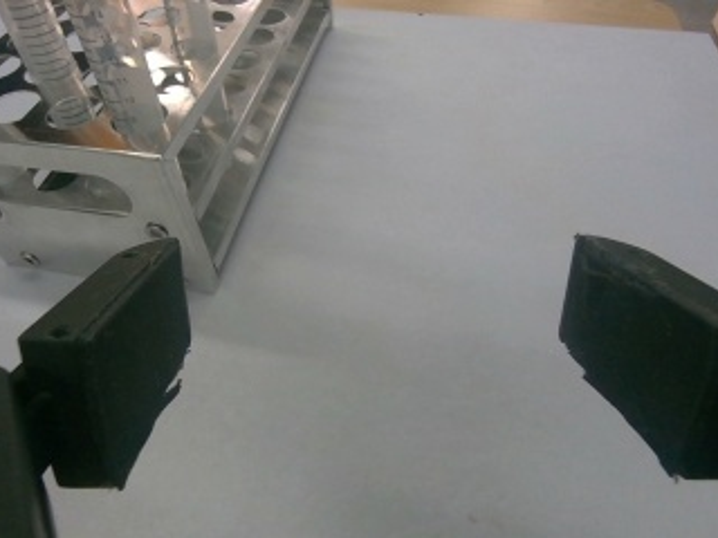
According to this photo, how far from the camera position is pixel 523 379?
0.18 m

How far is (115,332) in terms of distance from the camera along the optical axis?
0.235 ft

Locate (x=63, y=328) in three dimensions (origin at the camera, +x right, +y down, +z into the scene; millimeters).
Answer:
(-41, 8, 67)

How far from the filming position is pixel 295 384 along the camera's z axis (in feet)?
0.59

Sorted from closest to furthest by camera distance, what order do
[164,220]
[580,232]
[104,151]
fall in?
[104,151], [164,220], [580,232]

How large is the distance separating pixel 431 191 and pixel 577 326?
0.519 feet

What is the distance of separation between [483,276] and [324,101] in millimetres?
153

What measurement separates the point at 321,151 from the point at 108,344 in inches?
8.27

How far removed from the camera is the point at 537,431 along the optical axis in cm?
16.9

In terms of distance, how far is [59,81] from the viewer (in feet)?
0.57

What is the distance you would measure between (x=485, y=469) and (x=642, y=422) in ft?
0.29

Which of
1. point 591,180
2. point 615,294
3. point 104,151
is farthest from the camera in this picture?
point 591,180

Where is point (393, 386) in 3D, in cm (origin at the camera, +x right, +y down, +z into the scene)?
(1.3, 4.3, 17.9)

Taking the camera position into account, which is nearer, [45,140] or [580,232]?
[45,140]

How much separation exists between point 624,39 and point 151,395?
380 mm

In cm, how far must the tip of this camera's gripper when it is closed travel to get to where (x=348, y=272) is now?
10.0

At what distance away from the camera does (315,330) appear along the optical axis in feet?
0.64

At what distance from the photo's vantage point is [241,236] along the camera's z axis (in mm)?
225

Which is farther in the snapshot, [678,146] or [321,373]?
[678,146]

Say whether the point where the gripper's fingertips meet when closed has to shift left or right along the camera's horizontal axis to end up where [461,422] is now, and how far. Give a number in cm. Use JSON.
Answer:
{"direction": "right", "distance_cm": 3.1}

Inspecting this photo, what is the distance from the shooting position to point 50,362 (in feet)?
0.21

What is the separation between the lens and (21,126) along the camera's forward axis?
0.516 ft

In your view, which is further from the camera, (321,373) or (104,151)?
(321,373)

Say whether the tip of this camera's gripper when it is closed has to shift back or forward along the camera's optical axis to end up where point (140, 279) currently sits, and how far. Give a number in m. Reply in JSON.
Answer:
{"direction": "back", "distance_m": 0.032}

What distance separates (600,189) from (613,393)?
185mm

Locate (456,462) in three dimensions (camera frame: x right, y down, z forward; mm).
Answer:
(32, 64, 162)

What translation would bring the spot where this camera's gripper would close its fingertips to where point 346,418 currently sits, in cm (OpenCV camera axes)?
(-0.9, 4.6, 5.9)
